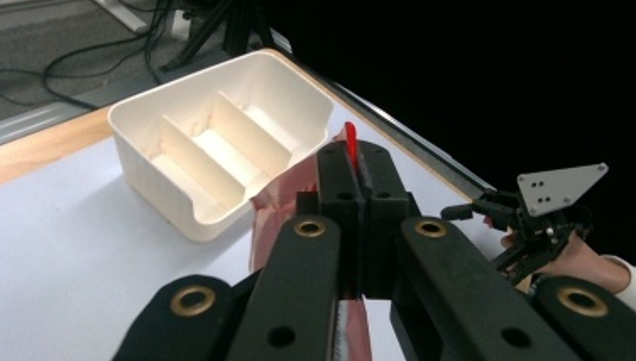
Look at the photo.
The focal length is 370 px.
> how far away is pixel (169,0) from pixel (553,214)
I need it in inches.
75.7 inches
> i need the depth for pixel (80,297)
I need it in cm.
31.9 centimetres
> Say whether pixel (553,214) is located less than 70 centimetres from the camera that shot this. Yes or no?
Yes
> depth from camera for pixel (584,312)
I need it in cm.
5.7 centimetres
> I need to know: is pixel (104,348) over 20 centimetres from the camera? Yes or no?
Yes
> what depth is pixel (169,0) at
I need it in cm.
178.0 centimetres
